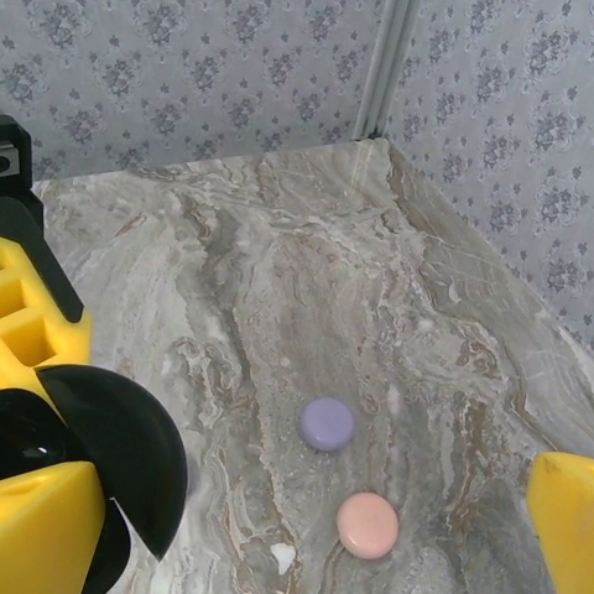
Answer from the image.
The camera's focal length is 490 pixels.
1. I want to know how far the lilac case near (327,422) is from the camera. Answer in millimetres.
It's roughly 431 mm from the lens.
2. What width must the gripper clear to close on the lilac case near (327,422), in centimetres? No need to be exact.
Best guess: 5 cm.
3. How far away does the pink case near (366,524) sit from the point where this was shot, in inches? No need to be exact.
Roughly 15 in.
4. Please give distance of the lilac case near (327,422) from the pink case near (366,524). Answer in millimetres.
roughly 90 mm
